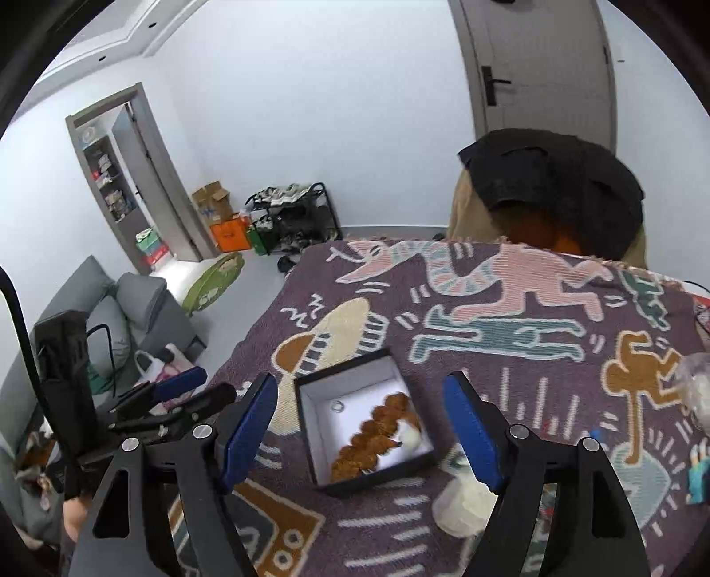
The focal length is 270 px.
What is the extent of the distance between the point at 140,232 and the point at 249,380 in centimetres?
362.6

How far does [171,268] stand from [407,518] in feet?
11.65

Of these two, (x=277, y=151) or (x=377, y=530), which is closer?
(x=377, y=530)

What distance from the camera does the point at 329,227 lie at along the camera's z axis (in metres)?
1.96

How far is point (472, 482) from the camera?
0.19m

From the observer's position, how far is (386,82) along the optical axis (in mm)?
1155

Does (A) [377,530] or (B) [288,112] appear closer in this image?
(A) [377,530]

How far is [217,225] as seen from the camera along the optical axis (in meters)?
2.29

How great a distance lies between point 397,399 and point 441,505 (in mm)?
112

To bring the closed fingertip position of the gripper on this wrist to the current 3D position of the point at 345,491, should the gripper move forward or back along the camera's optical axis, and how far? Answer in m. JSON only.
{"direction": "forward", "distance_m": 0.075}

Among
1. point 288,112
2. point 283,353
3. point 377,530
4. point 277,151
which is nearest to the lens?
point 377,530

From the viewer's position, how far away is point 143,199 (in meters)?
2.17

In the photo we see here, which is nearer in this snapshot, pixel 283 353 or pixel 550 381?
pixel 550 381

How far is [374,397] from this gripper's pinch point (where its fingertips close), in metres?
0.18

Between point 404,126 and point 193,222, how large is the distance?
2.12 m

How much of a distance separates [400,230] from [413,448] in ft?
5.96

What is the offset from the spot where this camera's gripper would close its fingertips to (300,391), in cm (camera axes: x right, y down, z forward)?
(-6.0, 5.1, 13.5)

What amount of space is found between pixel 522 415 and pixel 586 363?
115mm

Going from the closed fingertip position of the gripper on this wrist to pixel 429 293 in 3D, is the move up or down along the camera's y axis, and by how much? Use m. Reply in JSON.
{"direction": "up", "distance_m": 0.055}

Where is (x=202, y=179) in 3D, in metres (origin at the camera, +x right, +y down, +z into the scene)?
(-1.499, -1.210, 2.103)

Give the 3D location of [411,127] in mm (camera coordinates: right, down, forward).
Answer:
(303, -1031, 1319)

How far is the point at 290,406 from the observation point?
30.8 cm

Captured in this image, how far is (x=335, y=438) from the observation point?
0.872 feet

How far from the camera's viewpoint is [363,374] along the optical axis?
285 millimetres

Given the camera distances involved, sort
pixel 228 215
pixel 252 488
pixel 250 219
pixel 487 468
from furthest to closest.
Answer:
pixel 228 215, pixel 250 219, pixel 252 488, pixel 487 468

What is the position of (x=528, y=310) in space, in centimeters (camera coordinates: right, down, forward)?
(23.2, 0.7, 32.3)

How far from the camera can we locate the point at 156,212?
89.53 inches
